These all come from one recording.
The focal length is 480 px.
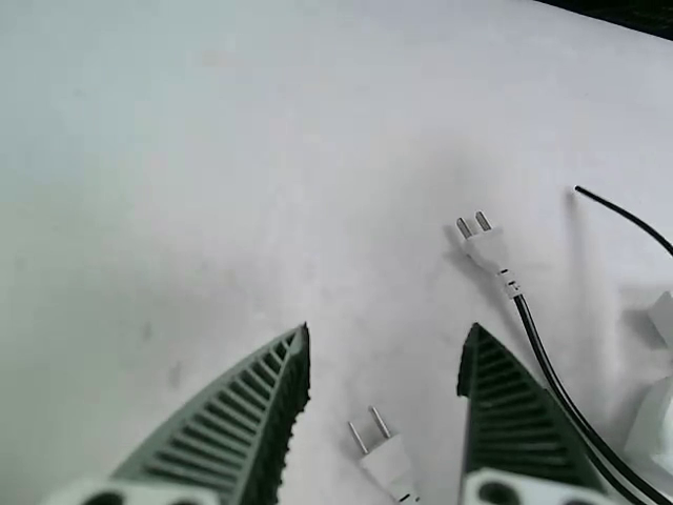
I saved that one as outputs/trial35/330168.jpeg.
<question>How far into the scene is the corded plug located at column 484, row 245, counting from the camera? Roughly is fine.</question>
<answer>23 centimeters</answer>
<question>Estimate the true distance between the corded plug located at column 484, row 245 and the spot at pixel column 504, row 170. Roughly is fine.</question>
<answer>5 centimeters</answer>
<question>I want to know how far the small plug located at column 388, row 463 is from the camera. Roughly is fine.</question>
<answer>19 centimeters</answer>
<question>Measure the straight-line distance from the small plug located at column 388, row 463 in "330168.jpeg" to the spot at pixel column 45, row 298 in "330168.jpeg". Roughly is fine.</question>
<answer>16 centimeters</answer>
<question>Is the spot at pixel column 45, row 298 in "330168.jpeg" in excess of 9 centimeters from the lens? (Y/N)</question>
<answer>Y</answer>
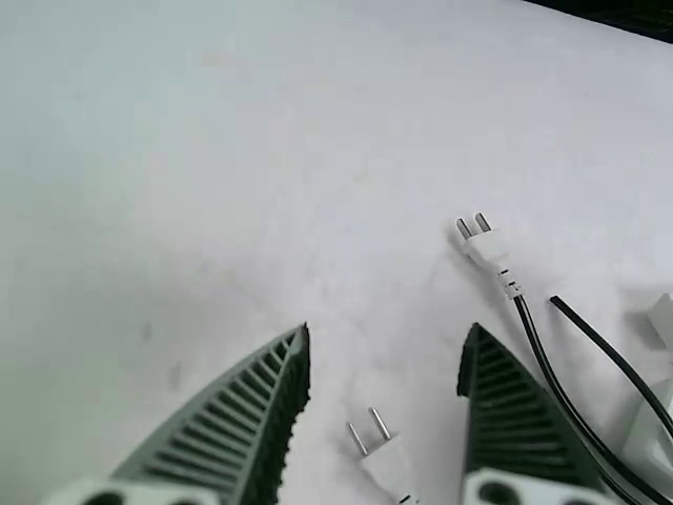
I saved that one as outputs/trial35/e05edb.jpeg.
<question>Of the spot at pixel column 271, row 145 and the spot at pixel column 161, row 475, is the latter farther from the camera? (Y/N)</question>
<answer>N</answer>
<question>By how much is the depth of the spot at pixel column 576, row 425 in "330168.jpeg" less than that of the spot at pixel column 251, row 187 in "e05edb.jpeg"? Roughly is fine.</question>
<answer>3 centimeters</answer>
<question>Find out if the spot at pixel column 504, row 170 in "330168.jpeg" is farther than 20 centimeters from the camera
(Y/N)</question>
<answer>Y</answer>
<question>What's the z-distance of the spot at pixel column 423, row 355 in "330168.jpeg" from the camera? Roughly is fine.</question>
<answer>22 centimeters</answer>
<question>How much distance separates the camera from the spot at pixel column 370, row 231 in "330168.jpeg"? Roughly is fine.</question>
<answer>23 centimeters</answer>
